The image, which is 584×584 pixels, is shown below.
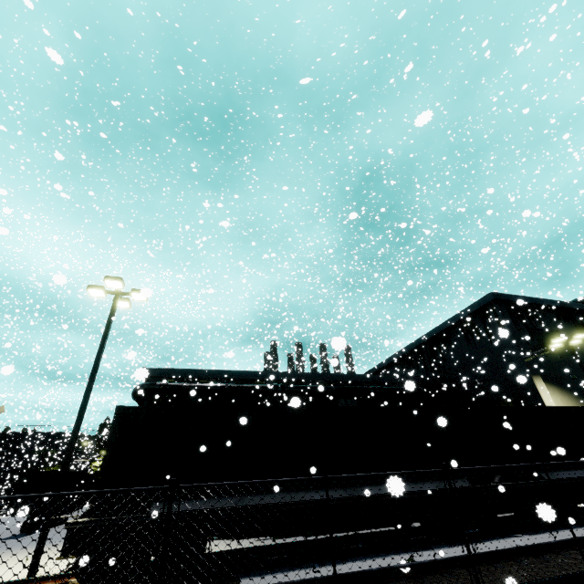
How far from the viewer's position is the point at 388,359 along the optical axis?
41531mm

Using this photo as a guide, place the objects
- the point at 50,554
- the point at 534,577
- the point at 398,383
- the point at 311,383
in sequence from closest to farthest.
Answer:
1. the point at 534,577
2. the point at 50,554
3. the point at 311,383
4. the point at 398,383

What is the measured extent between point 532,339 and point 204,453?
30.5 meters

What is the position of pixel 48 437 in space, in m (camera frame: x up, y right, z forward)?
(-28.26, -47.21, 56.69)

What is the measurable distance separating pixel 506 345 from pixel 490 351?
2213 millimetres

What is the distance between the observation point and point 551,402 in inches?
896

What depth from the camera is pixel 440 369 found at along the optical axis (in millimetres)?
33625

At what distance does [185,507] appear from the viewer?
302 inches

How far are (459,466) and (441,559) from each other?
25.8ft

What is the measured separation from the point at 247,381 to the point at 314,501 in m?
19.9

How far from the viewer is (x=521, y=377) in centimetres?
410

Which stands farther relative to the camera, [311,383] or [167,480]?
[311,383]

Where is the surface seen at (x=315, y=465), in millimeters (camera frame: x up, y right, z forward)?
(-5455, 730, 9164)

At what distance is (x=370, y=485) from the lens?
921cm

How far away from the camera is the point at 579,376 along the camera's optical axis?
25.9m

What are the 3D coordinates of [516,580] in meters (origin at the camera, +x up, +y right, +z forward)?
(-6.00, 4.67, 6.06)

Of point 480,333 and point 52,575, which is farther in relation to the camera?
point 480,333

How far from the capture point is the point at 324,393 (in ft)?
90.2

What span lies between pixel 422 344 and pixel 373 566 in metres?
31.3

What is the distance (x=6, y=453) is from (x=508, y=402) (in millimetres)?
78777

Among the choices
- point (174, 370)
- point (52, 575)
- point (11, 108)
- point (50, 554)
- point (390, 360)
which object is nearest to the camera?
point (11, 108)

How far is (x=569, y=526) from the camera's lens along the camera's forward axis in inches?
186

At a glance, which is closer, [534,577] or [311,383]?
[534,577]
